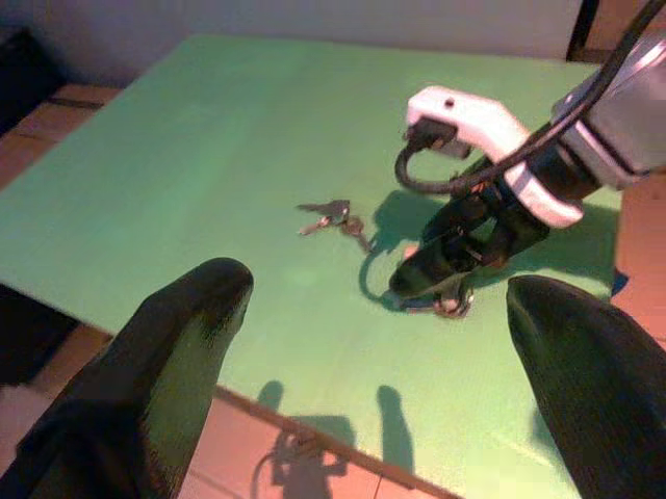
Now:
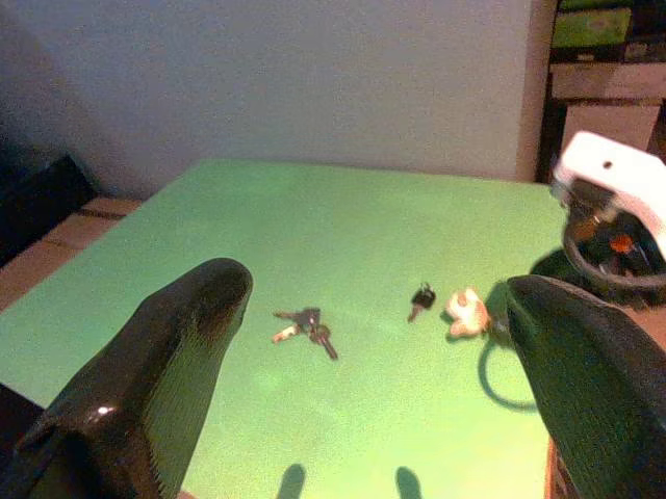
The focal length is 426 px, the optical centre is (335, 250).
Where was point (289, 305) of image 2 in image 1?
[315, 196]
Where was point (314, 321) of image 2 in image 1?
[346, 212]
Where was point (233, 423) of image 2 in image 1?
[267, 321]
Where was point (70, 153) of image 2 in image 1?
[28, 26]
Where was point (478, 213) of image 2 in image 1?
[520, 96]
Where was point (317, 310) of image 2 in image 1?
[347, 201]
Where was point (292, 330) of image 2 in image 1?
[322, 222]
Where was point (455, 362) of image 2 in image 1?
hidden
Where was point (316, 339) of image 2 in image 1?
[349, 231]
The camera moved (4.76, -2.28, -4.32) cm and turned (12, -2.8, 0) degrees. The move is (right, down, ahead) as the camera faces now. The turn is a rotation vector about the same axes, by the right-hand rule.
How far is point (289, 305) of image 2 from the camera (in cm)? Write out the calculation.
In image 1: (315, 196)
Lens distortion: small
Without the rotation = (315, 196) rotated by (-12, 2.8, 0) degrees = (336, 286)
Parallax in x = 336 - 289 = 47 px
Pixels from centre = 336 - 335 = 1 px
Depth = (focal length · move right - pixels from centre · move ahead) / parallax = (426 · 4.76 - 1 · (-4.32)) / 47 = (2027.76 - (-4.32)) / 47 = 2032.08 / 47 = 43.2 cm
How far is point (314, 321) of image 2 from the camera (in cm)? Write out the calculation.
In image 1: (346, 212)
Lens distortion: small
Without the rotation = (346, 212) rotated by (-12, 2.8, 0) degrees = (367, 302)
Parallax in x = 367 - 314 = 53 px
Pixels from centre = 367 - 335 = 32 px
Depth = (focal length · move right - pixels from centre · move ahead) / parallax = (426 · 4.76 - 32 · (-4.32)) / 53 = (2027.76 - (-138.24)) / 53 = 2166 / 53 = 40.9 cm
